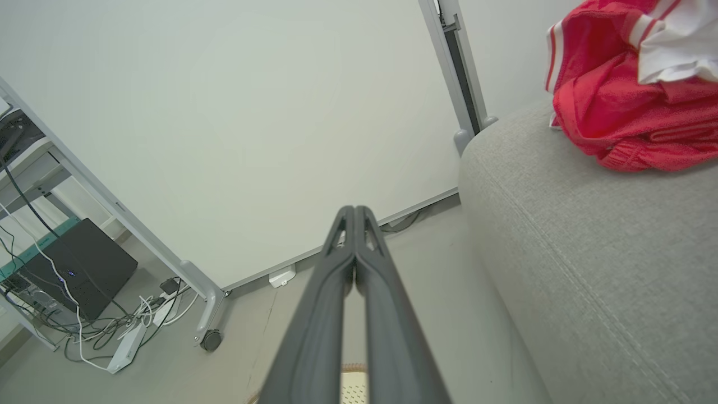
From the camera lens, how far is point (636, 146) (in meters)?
0.215

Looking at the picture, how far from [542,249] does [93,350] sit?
1.861 m

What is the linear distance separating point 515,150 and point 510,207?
0.305 feet

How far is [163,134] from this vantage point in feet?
2.286

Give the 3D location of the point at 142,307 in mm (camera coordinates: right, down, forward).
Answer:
(-1015, 510, 1269)

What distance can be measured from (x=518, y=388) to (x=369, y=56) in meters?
0.711

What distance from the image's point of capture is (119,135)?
693mm

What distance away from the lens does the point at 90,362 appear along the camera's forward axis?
113.2cm

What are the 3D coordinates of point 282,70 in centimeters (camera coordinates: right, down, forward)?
(-17.3, -30.2, 63.3)

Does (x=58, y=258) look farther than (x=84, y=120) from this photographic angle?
Yes

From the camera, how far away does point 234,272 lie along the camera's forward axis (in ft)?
3.107

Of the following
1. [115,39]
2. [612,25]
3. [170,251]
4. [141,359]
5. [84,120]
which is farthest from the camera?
[141,359]

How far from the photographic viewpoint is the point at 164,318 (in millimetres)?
1126

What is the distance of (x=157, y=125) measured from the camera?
0.685 metres

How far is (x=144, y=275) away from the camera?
1.786m

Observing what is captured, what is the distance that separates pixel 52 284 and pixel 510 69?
2193 mm

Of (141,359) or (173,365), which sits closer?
(173,365)

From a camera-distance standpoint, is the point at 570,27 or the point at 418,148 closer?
the point at 570,27

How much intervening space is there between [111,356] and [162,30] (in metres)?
1.347

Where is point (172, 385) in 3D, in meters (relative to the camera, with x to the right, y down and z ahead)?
(-0.573, 0.575, 0.824)

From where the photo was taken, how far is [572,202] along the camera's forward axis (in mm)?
252

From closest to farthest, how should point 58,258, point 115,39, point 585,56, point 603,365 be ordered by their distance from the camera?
point 603,365
point 585,56
point 115,39
point 58,258

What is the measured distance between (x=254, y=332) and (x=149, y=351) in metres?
0.553
